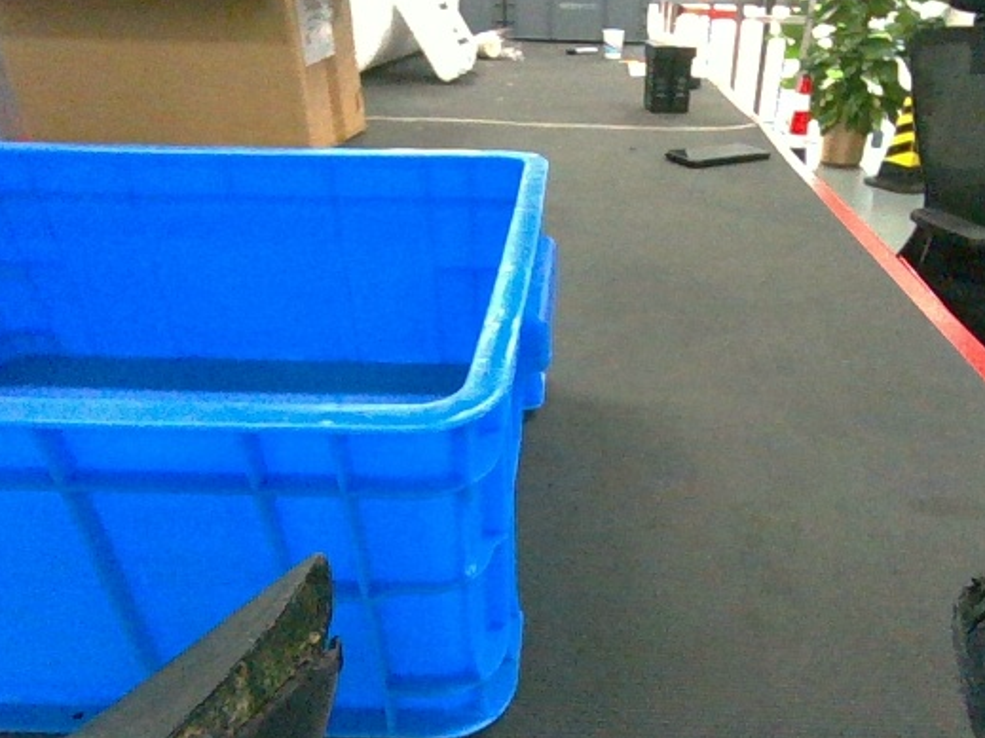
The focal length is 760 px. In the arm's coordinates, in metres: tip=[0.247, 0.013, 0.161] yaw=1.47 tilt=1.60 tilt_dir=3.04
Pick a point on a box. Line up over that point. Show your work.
Box: pixel (450, 636)
Going straight down, the gripper lands: below the picture
Gap right in the picture ~ -0.061 m
Gap up in the picture ~ 0.138 m
Picture right, in the arm's axes = (cos(yaw), sin(yaw)) = (cos(1.47), sin(1.47)) = (0.101, 0.995)
Picture up, in the arm's axes = (-sin(yaw), cos(yaw)) = (-0.995, 0.101)
Move = gap right * picture right + gap up * picture up = -0.061 * (0.101, 0.995) + 0.138 * (-0.995, 0.101) = (-0.143, -0.047) m
Target = tip + move = (0.247, 0.013) + (-0.143, -0.047) = (0.104, -0.034) m
Length of the move = sqrt((-0.143)**2 + (-0.047)**2) = 0.151 m
Lined up before moving (within 0.02 m)? 0.151 >= 0.02, so no
